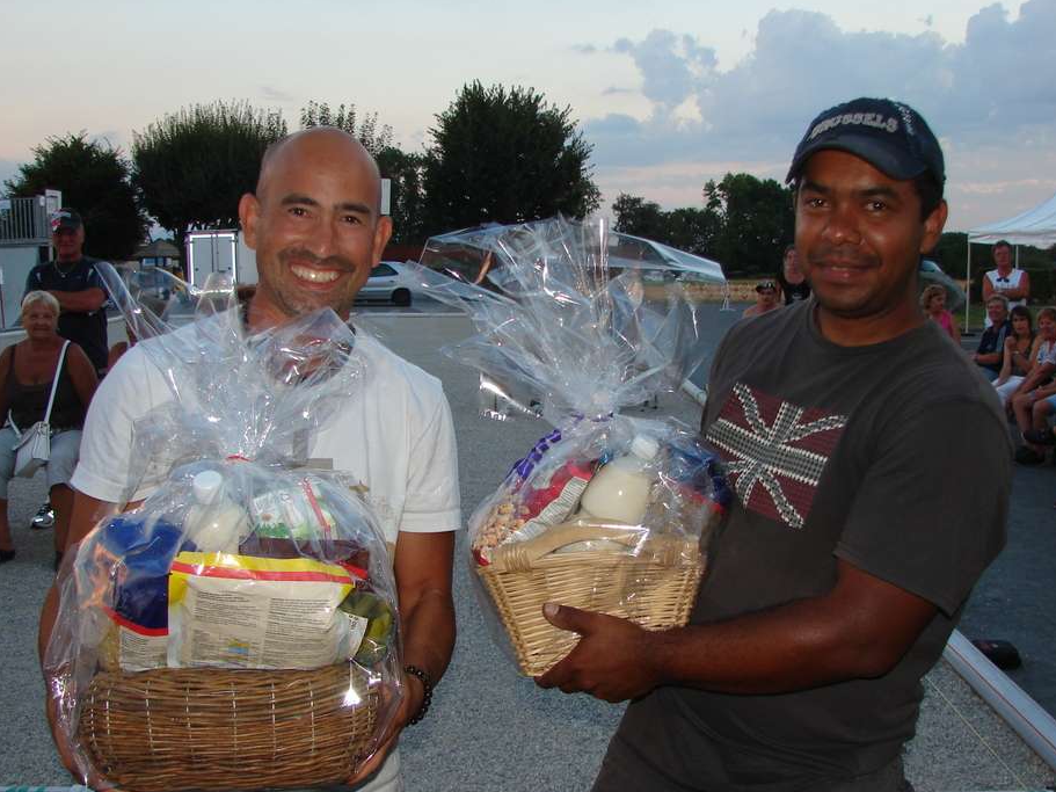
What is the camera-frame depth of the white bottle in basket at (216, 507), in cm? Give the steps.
Edges: (216, 470), (216, 553)
True size parallel to the image plane: about 14.1 cm
Size in the image = 553 - 470 = 83 px
Focal length: about 1030 px
Distance from the camera = focal length * true size / size in the image = 1030 * 14.1 / 83 = 175.0 cm
